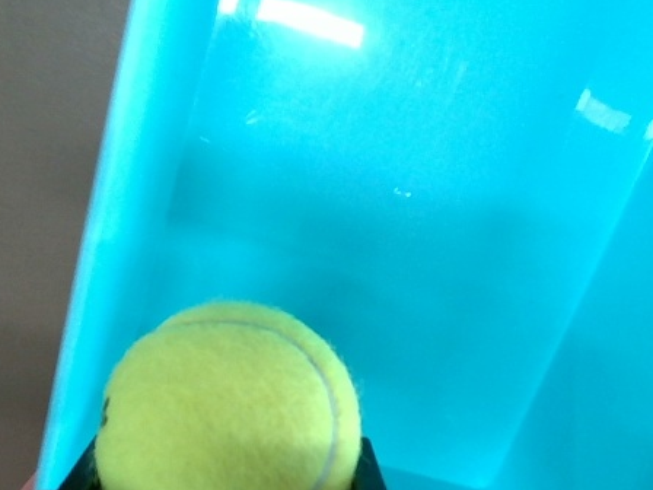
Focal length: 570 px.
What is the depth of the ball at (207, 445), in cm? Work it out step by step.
True span ≈ 6.0 cm
Endpoints: (102, 421), (352, 479)
Span in pixels = sqrt((352 - 102)^2 + (479 - 421)^2) = 257 px
Distance = focal length * true span / span in pixels = 570 * 6.0 / 257 = 13.3 cm
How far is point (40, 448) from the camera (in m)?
0.31
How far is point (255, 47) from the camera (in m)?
0.26
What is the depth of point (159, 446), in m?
0.13
